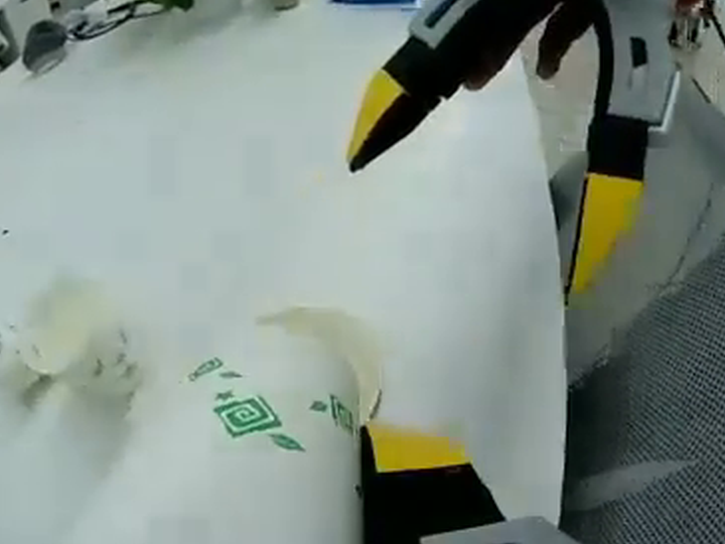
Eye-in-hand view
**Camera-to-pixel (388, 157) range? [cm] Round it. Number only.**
41

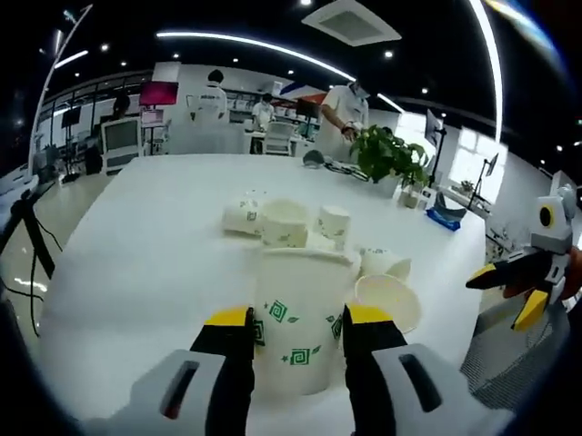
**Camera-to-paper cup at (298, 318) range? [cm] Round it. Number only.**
8

